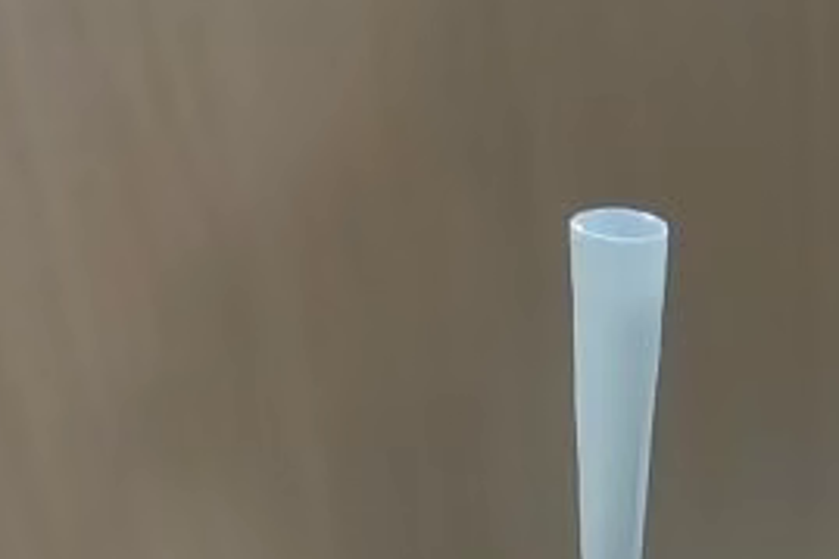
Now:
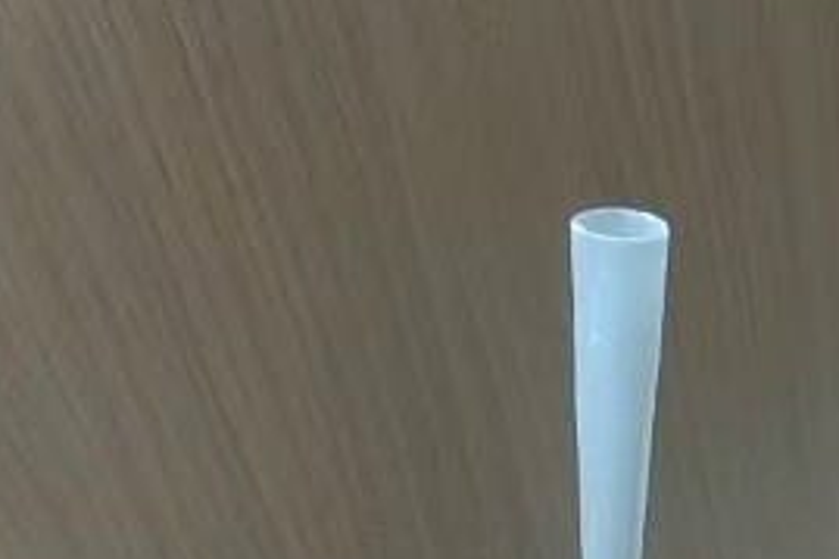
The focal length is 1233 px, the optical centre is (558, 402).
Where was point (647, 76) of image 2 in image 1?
[731, 230]
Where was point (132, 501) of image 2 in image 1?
[348, 479]
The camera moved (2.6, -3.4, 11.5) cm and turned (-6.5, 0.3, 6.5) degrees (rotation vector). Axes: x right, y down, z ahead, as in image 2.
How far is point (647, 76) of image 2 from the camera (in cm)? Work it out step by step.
Match in image 1: (731, 230)
Lens distortion: small
Corrected for the turn = (731, 230) rotated by (6.5, -0.3, -6.5) degrees = (699, 66)
Parallax in x = 699 − 647 = 52 px
Pixels from centre = 699 − 558 = 141 px
Depth = (focal length × move right − pixels from centre × move ahead) / parallax = (1233 × 2.6 − 141 × 11.5) / 52 = (3205.8 − 1621.5) / 52 = 1584.3 / 52 = 30.5 cm
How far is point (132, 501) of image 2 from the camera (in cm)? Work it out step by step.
Match in image 1: (348, 479)
Lens distortion: small
Corrected for the turn = (348, 479) rotated by (6.5, -0.3, -6.5) degrees = (344, 363)
Parallax in x = 344 − 132 = 212 px
Pixels from centre = 344 − 558 = -214 px
Depth = (focal length × move right − pixels from centre × move ahead) / parallax = (1233 × 2.6 − (-214) × 11.5) / 212 = (3205.8 − (-2461)) / 212 = 5666.8 / 212 = 26.7 cm
